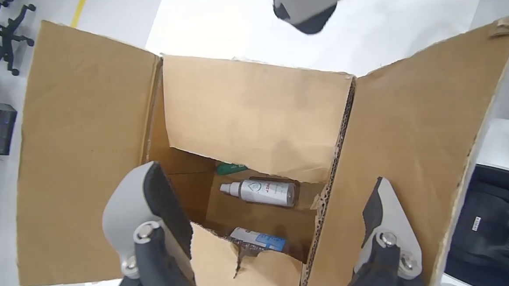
the white cylindrical spray bottle est. width (inches): 1.6
the white cylindrical spray bottle range from camera (inches): 13.7
